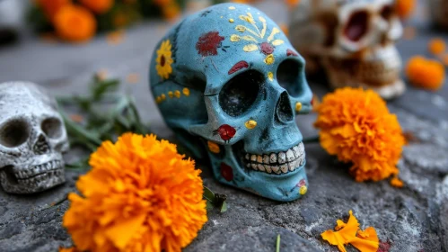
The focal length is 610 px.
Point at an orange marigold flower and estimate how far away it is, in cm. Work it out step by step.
Position in the image: (360, 132)
Endpoints: (329, 94), (393, 174)
Size in pixels = sqrt((393 - 329)**2 + (174 - 94)**2) = 102 px
True size ~ 6.3 cm
Depth = focal length * true size / size in pixels = 610 * 6.3 / 102 = 37.7 cm
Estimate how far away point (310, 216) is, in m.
0.350
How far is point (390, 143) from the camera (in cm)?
37.5
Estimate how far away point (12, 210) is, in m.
0.351
